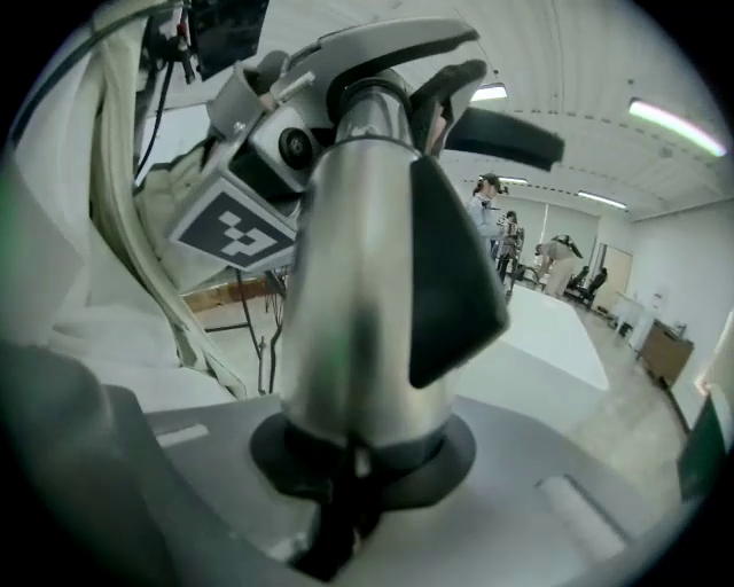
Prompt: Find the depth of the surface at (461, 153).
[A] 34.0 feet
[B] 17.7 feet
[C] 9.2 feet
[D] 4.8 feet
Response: [C]

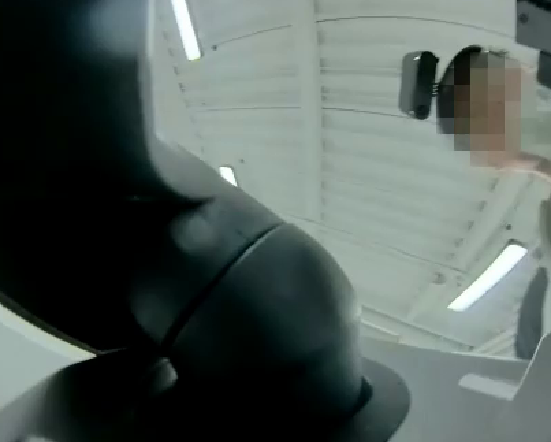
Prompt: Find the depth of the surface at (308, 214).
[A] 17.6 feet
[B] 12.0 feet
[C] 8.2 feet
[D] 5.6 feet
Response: [C]

